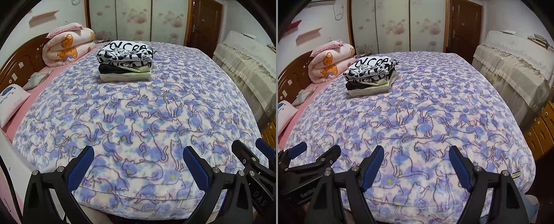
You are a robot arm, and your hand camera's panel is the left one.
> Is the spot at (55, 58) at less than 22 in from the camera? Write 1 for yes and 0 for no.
0
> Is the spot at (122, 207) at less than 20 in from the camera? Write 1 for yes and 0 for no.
1
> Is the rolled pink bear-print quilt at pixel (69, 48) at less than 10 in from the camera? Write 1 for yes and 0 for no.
0
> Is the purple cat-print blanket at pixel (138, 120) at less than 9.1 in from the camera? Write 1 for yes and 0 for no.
0
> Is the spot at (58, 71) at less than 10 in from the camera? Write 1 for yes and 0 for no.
0
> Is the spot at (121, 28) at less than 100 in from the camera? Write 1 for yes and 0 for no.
1
